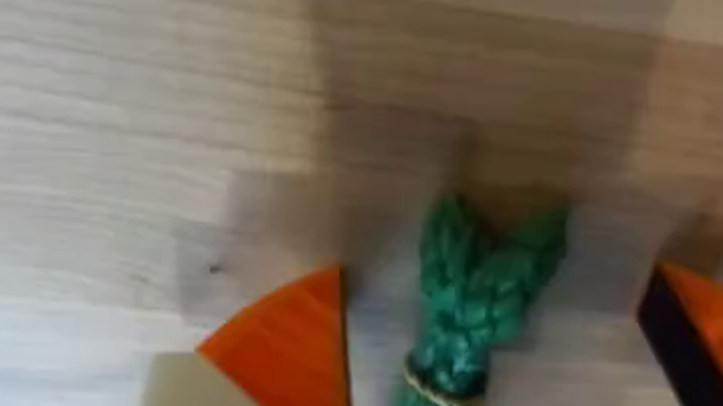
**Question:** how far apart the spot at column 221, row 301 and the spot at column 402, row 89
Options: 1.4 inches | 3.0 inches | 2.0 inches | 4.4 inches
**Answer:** 3.0 inches

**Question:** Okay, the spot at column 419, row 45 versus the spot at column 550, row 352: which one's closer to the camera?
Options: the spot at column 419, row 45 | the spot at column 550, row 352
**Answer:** the spot at column 419, row 45

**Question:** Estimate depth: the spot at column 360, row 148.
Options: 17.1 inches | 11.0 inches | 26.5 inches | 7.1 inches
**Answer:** 7.1 inches

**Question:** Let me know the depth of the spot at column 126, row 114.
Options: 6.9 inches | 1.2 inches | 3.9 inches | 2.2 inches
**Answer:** 6.9 inches

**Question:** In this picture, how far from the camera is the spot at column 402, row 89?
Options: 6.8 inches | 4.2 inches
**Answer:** 6.8 inches

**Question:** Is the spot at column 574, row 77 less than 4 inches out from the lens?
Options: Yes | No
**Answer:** No

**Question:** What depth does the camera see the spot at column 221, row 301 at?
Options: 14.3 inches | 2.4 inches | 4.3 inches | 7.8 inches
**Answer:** 7.8 inches

